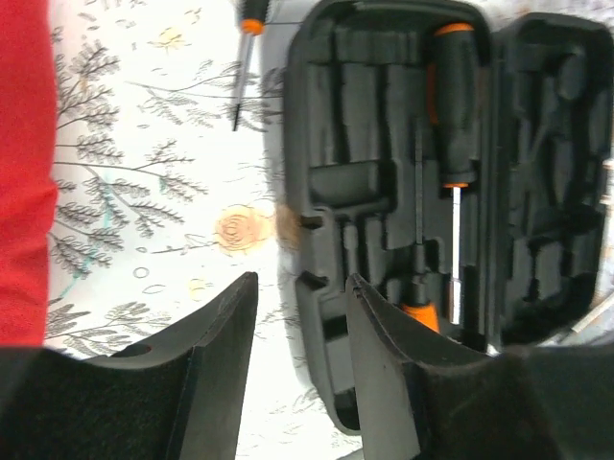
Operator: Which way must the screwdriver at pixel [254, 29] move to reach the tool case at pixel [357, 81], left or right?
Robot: right
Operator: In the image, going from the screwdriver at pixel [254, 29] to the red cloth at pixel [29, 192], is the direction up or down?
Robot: down
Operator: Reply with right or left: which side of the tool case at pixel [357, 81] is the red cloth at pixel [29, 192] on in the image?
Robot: left
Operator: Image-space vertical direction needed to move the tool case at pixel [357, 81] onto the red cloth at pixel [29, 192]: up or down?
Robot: down
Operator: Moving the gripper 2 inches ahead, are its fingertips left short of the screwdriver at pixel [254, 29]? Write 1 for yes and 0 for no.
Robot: 1
